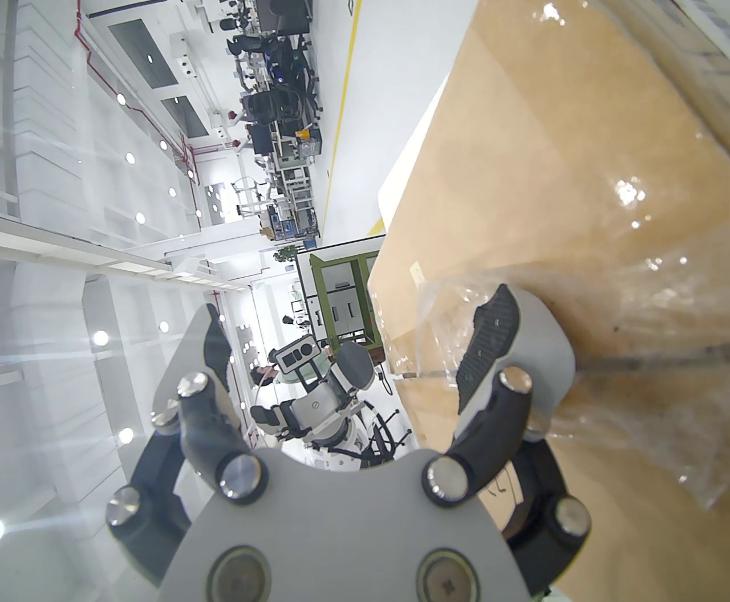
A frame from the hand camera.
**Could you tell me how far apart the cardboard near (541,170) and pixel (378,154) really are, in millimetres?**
2622 millimetres

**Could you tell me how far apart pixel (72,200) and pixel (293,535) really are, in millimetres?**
4918 millimetres

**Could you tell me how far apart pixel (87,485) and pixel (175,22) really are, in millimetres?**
6693 millimetres

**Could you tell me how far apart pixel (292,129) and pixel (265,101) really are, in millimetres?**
564 millimetres

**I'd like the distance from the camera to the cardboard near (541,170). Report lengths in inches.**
3.3 inches

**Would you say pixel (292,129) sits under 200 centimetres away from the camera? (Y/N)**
N

